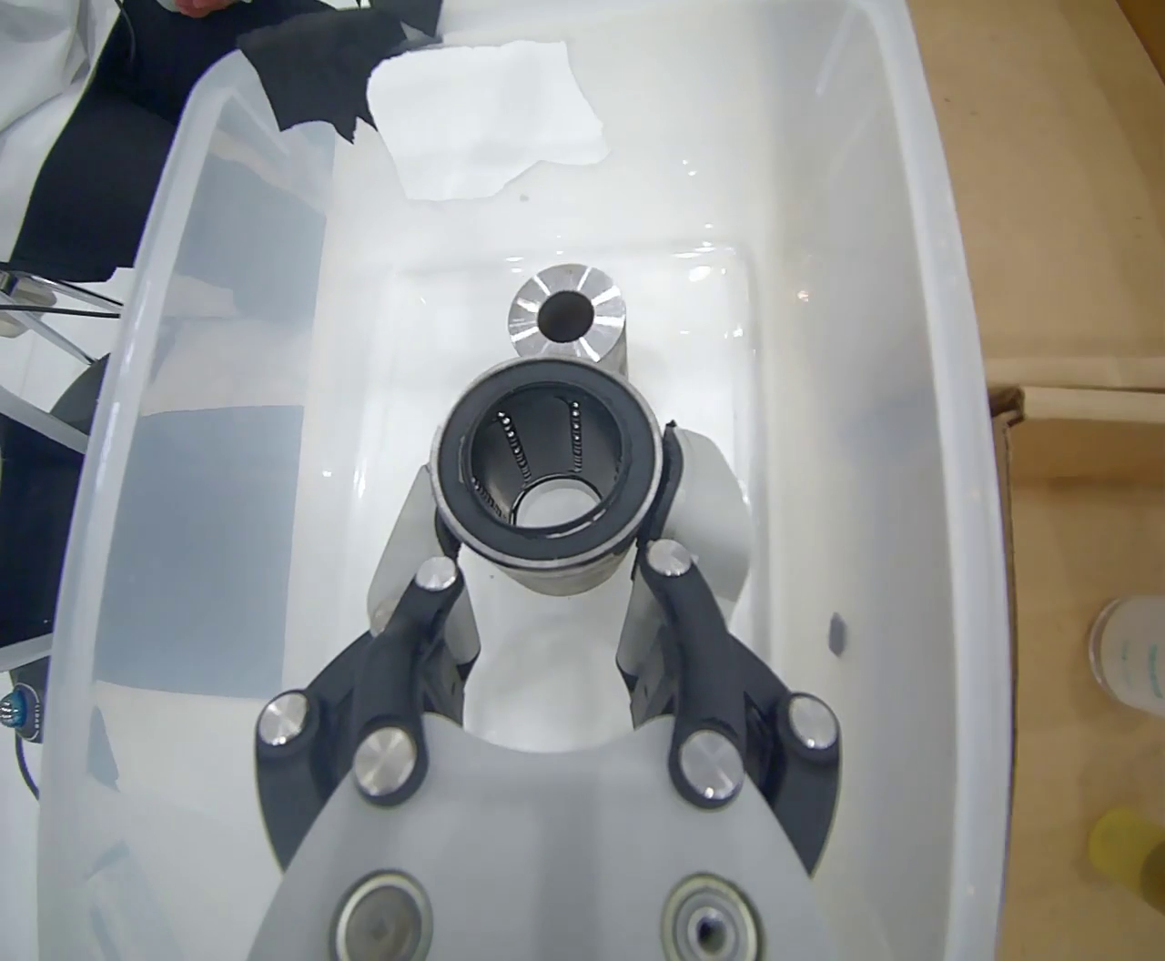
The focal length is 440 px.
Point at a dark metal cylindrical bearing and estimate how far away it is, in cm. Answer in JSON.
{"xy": [572, 429], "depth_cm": 12.1}
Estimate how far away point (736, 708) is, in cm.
6.4
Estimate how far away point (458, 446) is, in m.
0.103
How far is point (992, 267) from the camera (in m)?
0.160
